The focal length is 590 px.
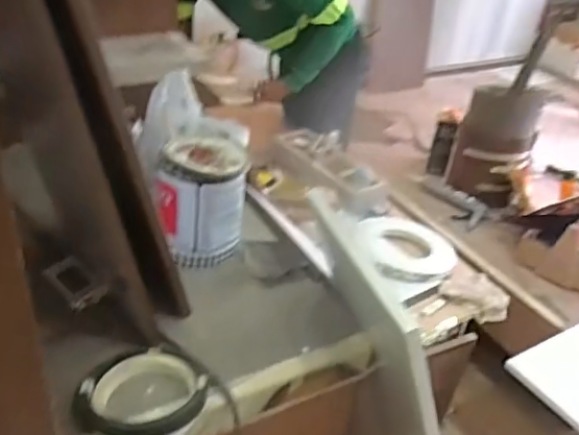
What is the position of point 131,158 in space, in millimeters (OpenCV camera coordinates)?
(-208, -78, 774)

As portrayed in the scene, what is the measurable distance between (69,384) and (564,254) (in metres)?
1.559

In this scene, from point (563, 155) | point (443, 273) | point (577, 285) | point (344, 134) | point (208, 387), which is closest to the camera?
point (208, 387)

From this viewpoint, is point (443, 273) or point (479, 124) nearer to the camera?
point (443, 273)

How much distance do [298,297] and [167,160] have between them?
340 mm

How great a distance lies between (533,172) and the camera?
254.3cm

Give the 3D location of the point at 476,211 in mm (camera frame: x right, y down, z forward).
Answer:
(681, -22, 2179)

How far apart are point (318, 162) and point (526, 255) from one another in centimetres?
74.6

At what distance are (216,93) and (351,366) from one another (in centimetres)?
173.9

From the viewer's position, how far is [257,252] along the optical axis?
3.806ft

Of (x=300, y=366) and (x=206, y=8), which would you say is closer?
(x=300, y=366)

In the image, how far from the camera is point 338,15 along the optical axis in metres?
1.833

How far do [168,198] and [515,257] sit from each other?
4.463 feet

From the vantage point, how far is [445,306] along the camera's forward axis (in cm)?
151.7

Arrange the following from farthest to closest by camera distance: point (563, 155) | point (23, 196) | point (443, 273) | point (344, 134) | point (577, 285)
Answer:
point (563, 155) > point (344, 134) > point (577, 285) > point (443, 273) > point (23, 196)

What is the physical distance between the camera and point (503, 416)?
6.731 feet

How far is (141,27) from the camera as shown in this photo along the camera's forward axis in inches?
55.83

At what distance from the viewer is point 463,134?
7.479 ft

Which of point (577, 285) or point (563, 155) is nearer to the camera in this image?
point (577, 285)

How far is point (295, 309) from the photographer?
1.071 metres

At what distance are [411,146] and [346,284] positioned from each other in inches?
70.93

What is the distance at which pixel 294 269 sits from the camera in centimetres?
115.2

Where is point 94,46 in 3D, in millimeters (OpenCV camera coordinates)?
(-224, -196, 675)
